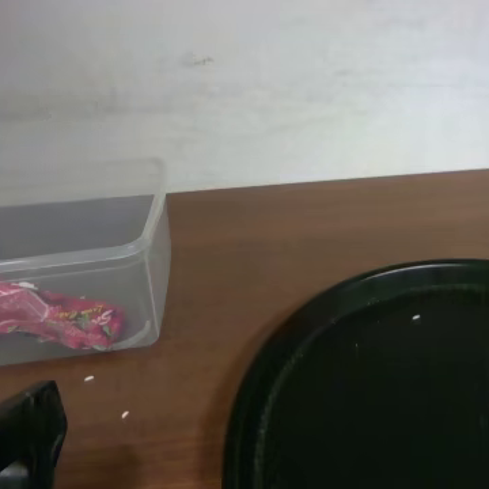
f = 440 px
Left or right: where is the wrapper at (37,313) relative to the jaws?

left

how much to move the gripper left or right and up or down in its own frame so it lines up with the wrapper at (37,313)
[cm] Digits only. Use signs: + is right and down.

[-17, 11]

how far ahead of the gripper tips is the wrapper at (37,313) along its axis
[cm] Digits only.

19

